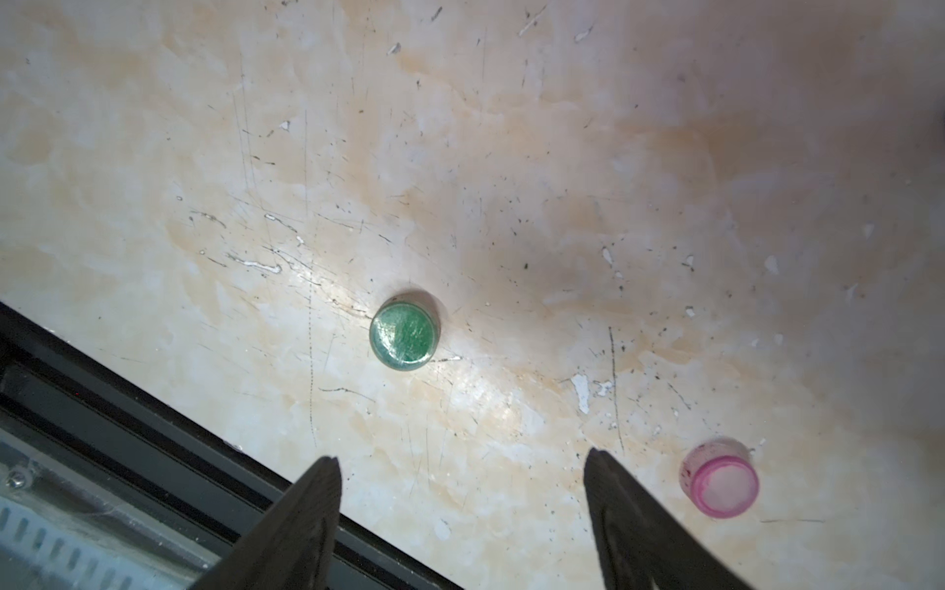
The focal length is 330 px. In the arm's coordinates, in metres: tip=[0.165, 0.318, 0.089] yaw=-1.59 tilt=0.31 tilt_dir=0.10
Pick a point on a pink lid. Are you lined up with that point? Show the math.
Pink lid: pixel (722, 480)
Going straight down, the gripper lands at: (468, 364)
Offset right in the picture ≈ 0.131 m
Offset up in the picture ≈ -0.053 m
Picture right, in the arm's axes = (cos(yaw), sin(yaw)) = (cos(-1.59), sin(-1.59)) = (-0.019, -1.000)
Picture up, in the arm's axes = (-sin(yaw), cos(yaw)) = (1.000, -0.019)
Move = offset right × picture right + offset up × picture up = 0.131 × (-0.019, -1.000) + (-0.053) × (1.000, -0.019) = (-0.055, -0.130) m
New position = tip + move = (0.165, 0.318) + (-0.055, -0.130) = (0.110, 0.188) m
Length of the move = √((-0.055)² + (-0.130)²) = 0.141 m
Lined up (within 0.02 m)? 0.141 ≥ 0.02, so no
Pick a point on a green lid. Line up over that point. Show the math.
Green lid: pixel (405, 328)
Going straight down, the gripper lands at: (468, 364)
Offset right in the picture ≈ -0.029 m
Offset up in the picture ≈ 0.020 m
Picture right, in the arm's axes = (cos(yaw), sin(yaw)) = (cos(-1.59), sin(-1.59)) = (-0.019, -1.000)
Picture up, in the arm's axes = (-sin(yaw), cos(yaw)) = (1.000, -0.019)
Move = offset right × picture right + offset up × picture up = -0.029 × (-0.019, -1.000) + 0.020 × (1.000, -0.019) = (0.021, 0.029) m
New position = tip + move = (0.165, 0.318) + (0.021, 0.029) = (0.186, 0.347) m
Length of the move = √(0.021² + 0.029²) = 0.036 m
Lined up already (within 0.02 m)? 0.036 ≥ 0.02, so no
